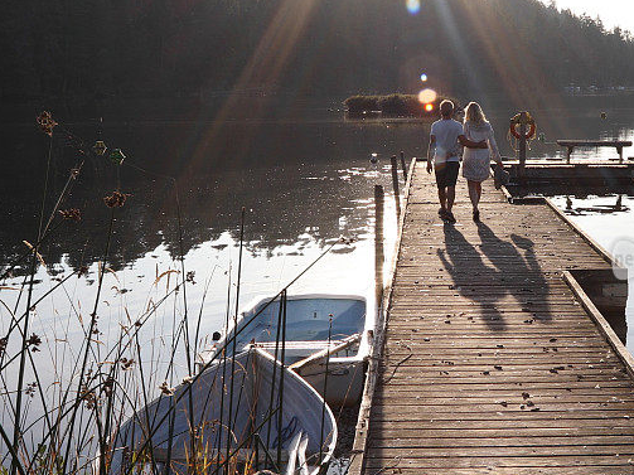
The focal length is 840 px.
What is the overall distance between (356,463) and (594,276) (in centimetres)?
581

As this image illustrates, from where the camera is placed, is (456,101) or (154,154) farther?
(456,101)

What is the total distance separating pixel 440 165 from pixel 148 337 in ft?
16.4

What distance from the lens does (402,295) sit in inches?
371

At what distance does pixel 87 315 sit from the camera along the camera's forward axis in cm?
1203

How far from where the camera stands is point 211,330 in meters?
11.6

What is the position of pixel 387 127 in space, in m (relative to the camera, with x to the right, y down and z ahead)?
(4.39, -6.81, 52.32)

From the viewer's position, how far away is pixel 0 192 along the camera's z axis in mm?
26670

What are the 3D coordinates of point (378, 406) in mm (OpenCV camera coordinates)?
(457, 1251, 6195)

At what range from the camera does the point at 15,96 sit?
8004 centimetres

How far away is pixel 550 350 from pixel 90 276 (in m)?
10.3

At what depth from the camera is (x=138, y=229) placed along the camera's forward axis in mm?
20098

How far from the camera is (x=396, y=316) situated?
8561 millimetres

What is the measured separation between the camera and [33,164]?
33411mm

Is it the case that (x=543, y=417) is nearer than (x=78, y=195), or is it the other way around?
(x=543, y=417)

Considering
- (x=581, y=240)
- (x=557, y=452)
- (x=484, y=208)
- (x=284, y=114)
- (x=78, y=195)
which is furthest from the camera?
(x=284, y=114)

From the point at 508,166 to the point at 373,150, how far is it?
13.3 metres

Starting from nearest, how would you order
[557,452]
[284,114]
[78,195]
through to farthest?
[557,452] < [78,195] < [284,114]

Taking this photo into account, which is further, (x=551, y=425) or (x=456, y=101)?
(x=456, y=101)

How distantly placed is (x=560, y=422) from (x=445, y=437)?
2.76ft

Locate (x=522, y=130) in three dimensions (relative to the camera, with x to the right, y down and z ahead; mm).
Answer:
(5136, -2686, 20816)

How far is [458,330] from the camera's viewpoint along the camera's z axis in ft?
26.3

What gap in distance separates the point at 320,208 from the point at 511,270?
12.8 meters
